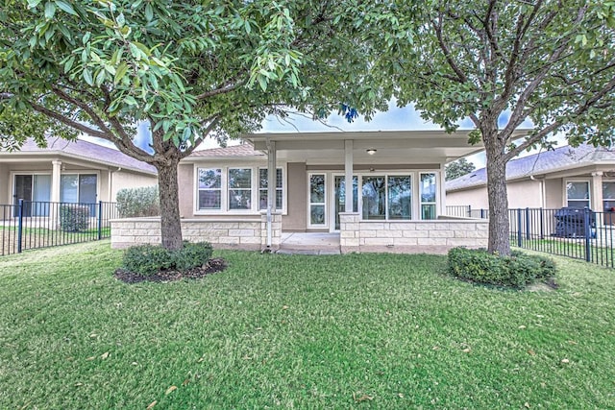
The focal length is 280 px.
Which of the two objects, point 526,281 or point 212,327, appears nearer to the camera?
point 212,327

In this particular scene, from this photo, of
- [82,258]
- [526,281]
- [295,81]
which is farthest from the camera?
[82,258]

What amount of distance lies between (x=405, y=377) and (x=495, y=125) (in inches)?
186

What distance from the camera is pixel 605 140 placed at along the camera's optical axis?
5.44 metres

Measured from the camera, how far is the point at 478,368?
8.65 ft

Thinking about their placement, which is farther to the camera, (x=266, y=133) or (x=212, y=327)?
(x=266, y=133)

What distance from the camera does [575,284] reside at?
15.9 feet

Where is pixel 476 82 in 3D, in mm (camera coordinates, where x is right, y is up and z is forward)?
(3470, 2531, 5816)

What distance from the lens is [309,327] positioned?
10.9 ft

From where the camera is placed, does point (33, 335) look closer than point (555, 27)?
Yes

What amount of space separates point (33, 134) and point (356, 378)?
8155mm

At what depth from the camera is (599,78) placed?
5.06 m

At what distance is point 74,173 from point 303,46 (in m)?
15.1

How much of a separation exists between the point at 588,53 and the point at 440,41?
2.09 meters

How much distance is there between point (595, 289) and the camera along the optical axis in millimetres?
4625

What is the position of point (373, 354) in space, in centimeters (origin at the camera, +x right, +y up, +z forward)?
(66, -150, 282)

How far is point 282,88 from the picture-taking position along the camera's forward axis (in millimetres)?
4438

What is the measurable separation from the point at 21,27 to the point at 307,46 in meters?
3.62

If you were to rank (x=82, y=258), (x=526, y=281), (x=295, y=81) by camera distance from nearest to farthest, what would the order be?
(x=295, y=81), (x=526, y=281), (x=82, y=258)

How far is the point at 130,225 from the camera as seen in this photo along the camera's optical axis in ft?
25.5

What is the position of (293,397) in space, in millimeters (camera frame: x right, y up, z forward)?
(-112, -1548, 2266)

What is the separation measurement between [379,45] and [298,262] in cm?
428

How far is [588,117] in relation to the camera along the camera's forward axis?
5.00 m
